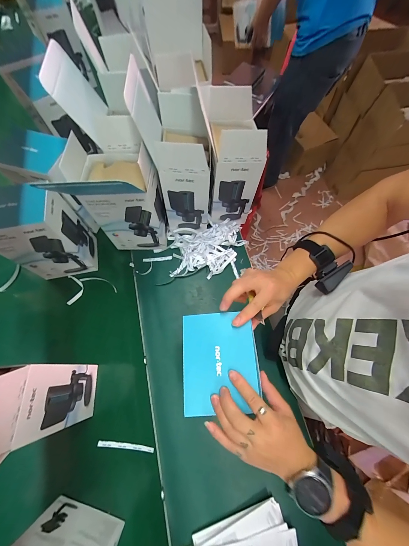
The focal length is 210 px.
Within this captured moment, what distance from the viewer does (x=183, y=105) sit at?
49.6 cm

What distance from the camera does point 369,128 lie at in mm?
1344

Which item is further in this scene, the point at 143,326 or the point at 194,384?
the point at 143,326

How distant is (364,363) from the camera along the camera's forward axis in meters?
0.275

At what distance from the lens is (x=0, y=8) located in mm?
1132

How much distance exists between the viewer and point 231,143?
1.491 ft

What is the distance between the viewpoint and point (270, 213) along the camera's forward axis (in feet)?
5.441

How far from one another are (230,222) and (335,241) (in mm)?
369

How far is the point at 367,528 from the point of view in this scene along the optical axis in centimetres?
23.1

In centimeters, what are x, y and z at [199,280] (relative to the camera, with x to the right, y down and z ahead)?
(-1.4, 2.3, 63.2)

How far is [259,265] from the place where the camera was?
1498mm

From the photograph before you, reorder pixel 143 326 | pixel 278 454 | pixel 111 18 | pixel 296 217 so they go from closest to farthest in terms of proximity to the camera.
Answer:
pixel 278 454, pixel 143 326, pixel 111 18, pixel 296 217

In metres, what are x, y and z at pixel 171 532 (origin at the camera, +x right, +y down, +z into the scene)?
(-0.068, 0.530, 0.411)

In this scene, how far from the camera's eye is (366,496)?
255mm

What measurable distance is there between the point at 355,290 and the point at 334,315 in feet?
0.164

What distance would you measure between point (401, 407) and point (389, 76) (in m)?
1.989

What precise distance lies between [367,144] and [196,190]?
1.530 m

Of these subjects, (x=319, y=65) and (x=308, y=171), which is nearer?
(x=319, y=65)

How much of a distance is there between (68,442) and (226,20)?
298.5 centimetres

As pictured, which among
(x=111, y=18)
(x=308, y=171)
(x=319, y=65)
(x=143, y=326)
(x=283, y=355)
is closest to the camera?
(x=283, y=355)

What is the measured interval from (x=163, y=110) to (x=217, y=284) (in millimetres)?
442

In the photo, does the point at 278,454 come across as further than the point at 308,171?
No

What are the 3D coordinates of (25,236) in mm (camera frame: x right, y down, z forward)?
(-373, -74, 459)
